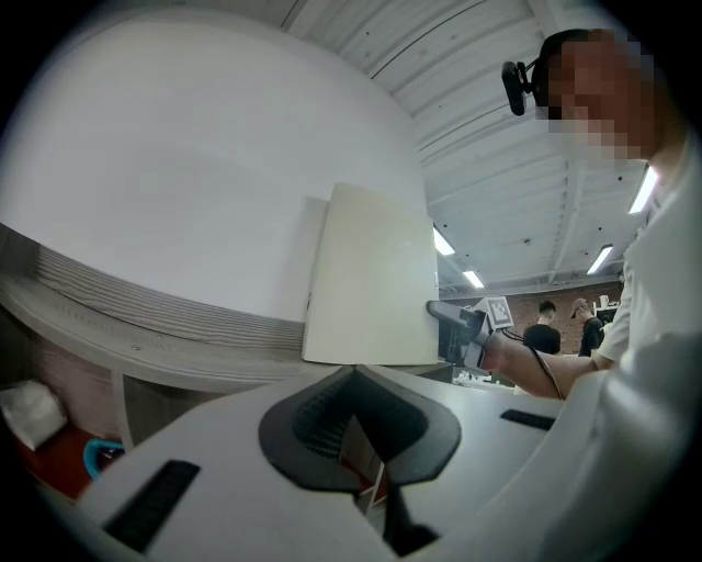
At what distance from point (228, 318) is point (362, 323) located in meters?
0.20

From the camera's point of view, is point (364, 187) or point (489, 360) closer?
point (489, 360)

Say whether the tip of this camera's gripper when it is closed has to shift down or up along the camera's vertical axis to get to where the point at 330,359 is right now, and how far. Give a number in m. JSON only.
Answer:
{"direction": "down", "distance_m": 0.059}

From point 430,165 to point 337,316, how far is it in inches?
74.99

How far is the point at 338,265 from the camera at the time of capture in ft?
0.88

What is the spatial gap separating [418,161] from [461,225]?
1891mm

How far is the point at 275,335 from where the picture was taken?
24.5 cm

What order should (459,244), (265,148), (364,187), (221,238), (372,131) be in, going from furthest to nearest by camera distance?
(459,244)
(372,131)
(364,187)
(265,148)
(221,238)

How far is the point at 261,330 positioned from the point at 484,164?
2194 mm

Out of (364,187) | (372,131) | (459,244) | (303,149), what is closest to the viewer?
(303,149)

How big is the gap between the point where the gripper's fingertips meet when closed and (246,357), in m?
0.15

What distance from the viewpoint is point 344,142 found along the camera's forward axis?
1.428ft

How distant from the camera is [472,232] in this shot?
2.24 meters

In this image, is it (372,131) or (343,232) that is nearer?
(343,232)

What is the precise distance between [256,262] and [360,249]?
0.18 metres

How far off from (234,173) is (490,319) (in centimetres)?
55.3

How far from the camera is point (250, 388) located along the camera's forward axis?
0.11m

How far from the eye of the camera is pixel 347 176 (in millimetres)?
413

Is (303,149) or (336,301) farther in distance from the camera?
(303,149)

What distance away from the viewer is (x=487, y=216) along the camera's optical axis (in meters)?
1.85

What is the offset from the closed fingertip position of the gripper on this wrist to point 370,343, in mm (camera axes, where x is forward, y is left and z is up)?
(142, -23, -43)

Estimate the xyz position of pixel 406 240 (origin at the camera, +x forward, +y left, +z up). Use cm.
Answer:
(32.7, -11.5, 8.4)

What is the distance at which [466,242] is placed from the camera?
8.230 feet

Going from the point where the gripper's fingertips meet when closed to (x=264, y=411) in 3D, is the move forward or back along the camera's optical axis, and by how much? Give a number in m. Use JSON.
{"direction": "back", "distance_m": 0.046}

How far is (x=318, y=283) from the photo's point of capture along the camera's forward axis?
25.2 centimetres

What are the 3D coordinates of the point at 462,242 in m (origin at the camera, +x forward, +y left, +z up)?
(2.544, -1.954, 0.697)

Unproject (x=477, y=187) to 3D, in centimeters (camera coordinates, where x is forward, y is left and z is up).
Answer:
(148.2, -146.3, 109.3)
